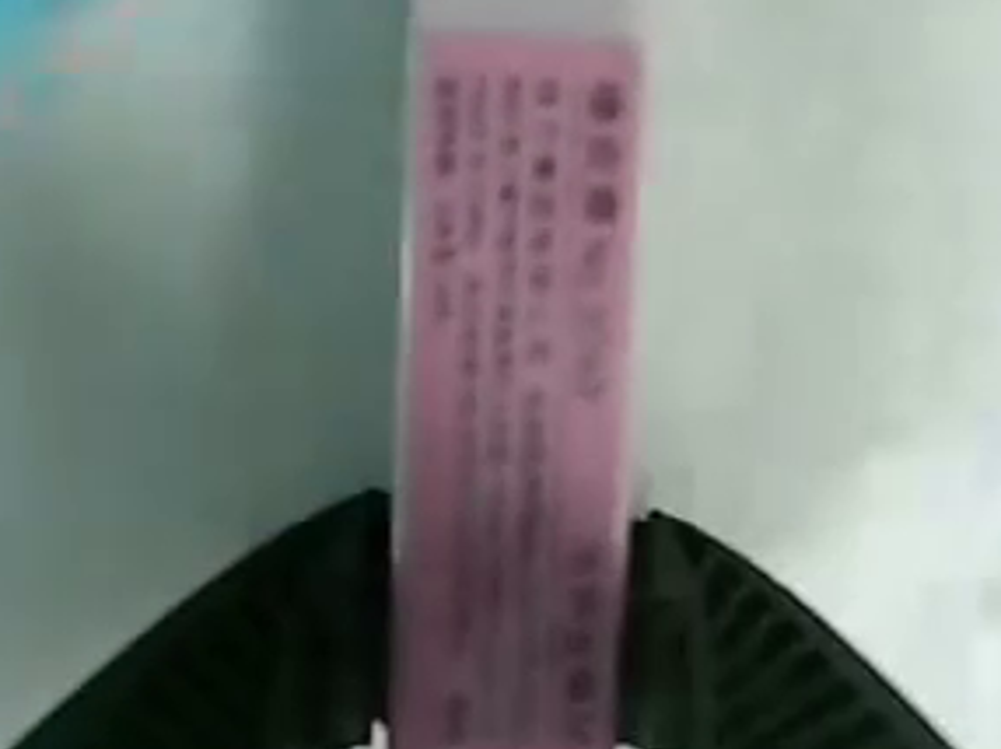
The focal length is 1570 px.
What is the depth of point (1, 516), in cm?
12.3
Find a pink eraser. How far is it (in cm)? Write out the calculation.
Position in the image: (523, 211)
Opposite edges: (402, 358), (632, 366)
Size in the image = sqrt((632 - 402)**2 + (366 - 358)**2) = 230 px
True size ~ 1.7 cm
Depth = focal length * true size / size in the image = 1570 * 1.7 / 230 = 11.6 cm
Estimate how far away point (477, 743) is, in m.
0.118
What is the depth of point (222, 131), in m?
0.119
